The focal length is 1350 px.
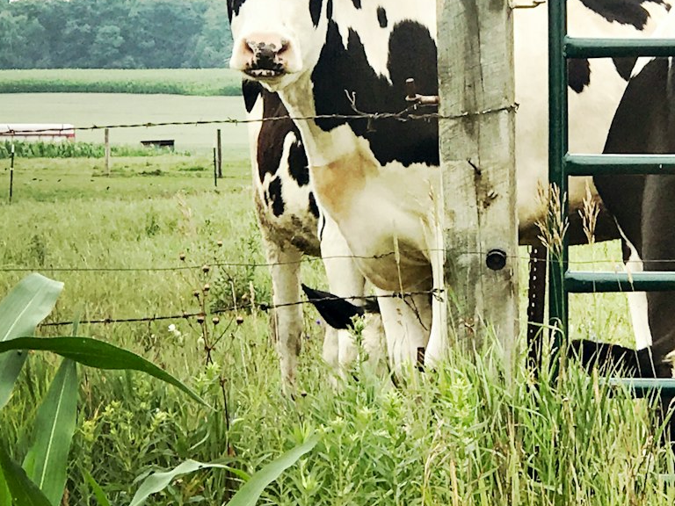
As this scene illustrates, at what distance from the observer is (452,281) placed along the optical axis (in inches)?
148

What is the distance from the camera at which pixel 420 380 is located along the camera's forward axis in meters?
3.59

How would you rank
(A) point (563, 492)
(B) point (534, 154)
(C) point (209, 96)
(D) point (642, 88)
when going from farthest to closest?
1. (C) point (209, 96)
2. (B) point (534, 154)
3. (D) point (642, 88)
4. (A) point (563, 492)

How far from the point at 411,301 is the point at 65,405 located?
3424 millimetres

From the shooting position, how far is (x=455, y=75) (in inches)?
145

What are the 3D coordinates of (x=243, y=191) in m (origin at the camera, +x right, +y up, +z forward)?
(-0.50, 0.34, 7.47)

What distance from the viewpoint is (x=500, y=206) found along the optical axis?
374cm

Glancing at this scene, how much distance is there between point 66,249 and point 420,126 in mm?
2128

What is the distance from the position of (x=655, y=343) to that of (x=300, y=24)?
263cm

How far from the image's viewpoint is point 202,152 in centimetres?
798

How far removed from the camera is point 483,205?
3.73m

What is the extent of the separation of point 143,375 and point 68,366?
1271 millimetres

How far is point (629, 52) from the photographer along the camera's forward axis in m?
3.75

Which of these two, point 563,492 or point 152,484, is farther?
point 563,492

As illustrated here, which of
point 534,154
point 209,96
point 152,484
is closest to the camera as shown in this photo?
point 152,484

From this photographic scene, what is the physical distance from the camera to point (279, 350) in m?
5.68

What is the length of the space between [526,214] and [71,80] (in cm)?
493

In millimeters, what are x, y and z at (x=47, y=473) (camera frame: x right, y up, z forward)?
(-545, -415, 2711)

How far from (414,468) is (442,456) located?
0.07 m

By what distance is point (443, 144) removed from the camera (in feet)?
12.3

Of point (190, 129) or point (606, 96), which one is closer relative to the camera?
point (190, 129)

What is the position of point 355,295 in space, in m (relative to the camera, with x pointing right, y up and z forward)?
(0.09, -0.20, 6.65)

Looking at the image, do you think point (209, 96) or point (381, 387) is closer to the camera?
point (381, 387)
